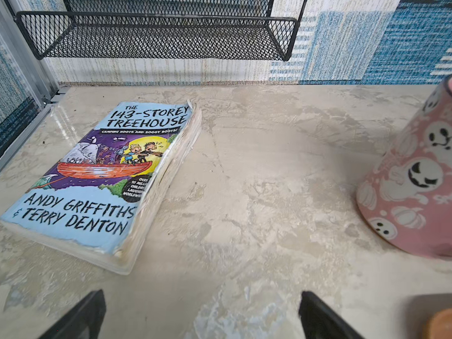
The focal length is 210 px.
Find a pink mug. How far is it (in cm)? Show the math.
Pixel: (432, 197)
Edge pixels: (432, 93), (432, 256)
Apparent size = 256 − 93 = 163 px
Real size ≈ 12.2 cm
Distance = focal length × real size / apparent size = 210 × 12.2 / 163 = 15.7 cm
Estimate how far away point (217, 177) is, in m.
0.240
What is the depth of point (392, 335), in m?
0.145
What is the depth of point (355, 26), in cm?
36.8
